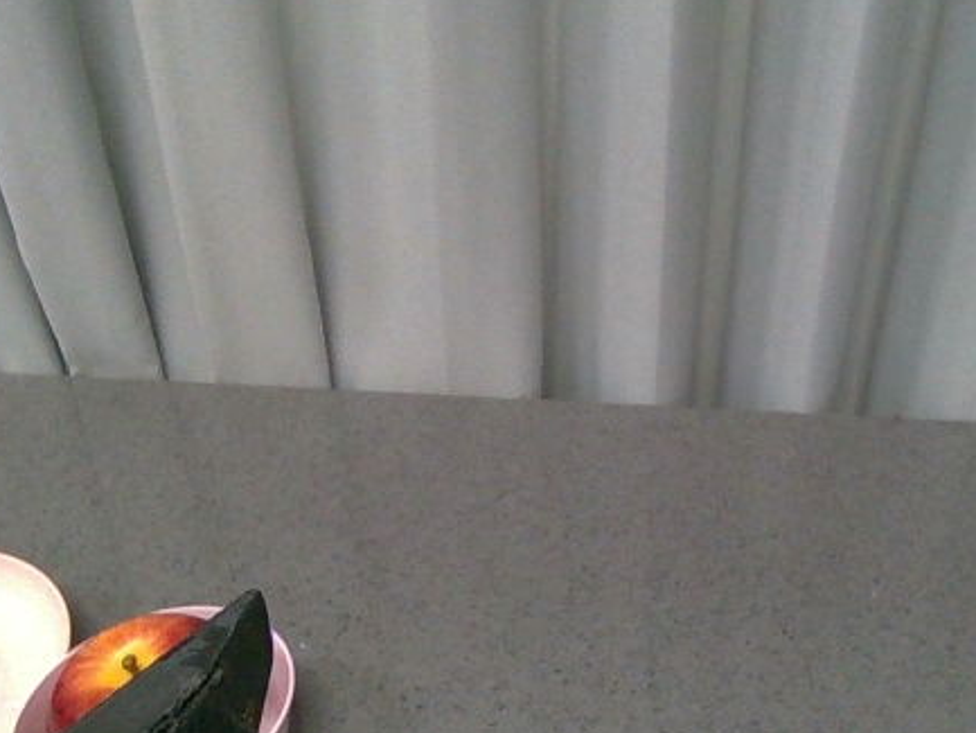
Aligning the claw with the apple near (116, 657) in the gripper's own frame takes 20 centimeters left and 22 centimeters down.
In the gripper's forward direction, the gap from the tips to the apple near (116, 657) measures 21 centimeters.
